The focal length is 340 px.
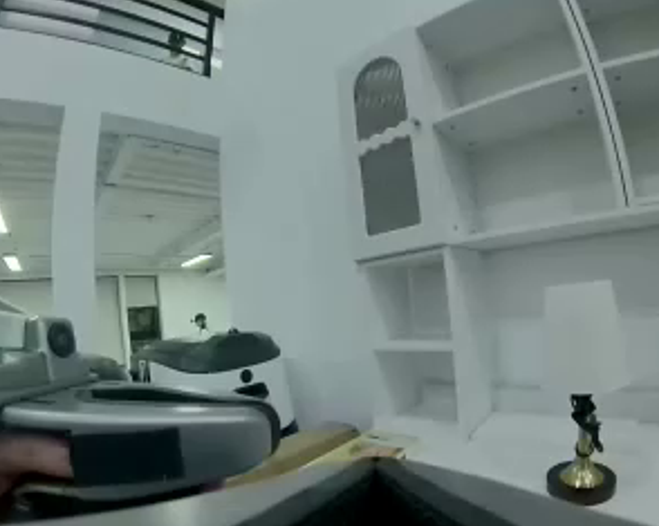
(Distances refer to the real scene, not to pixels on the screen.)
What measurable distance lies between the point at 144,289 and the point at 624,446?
5999mm

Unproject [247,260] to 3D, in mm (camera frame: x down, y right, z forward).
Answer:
(-16, -479, 1979)

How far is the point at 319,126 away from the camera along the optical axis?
155.0cm

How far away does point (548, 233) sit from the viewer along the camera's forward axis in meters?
0.72

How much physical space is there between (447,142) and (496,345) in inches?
24.71

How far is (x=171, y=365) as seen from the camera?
3.926 feet

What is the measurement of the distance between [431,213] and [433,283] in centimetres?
33.0

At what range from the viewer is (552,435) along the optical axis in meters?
0.66

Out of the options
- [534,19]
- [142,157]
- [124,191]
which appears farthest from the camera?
[124,191]

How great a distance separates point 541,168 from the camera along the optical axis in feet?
2.78

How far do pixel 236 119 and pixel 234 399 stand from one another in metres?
2.34

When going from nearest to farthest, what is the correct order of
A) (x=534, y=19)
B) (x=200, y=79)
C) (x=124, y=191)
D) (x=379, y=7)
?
1. (x=534, y=19)
2. (x=379, y=7)
3. (x=200, y=79)
4. (x=124, y=191)

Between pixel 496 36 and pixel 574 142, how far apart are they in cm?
41.4

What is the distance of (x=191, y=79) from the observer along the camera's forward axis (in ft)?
7.59

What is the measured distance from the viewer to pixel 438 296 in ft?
3.49

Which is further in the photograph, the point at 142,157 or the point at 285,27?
the point at 142,157

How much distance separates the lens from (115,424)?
10.4cm

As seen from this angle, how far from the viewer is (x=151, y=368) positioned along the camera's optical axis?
1249 mm

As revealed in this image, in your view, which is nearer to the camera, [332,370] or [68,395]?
[68,395]

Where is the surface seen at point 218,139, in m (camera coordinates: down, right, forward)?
(-0.898, -0.814, 2.397)

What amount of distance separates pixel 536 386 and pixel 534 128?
29.72 inches

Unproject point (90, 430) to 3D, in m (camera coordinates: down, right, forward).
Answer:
(0.057, -0.086, 0.100)
